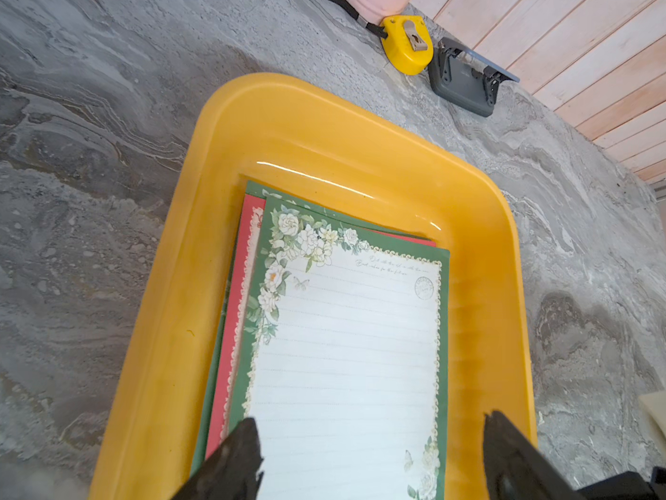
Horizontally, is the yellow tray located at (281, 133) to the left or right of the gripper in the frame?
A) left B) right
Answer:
A) left
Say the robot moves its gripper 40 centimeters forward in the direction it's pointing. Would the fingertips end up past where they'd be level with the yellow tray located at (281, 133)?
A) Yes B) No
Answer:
A) Yes
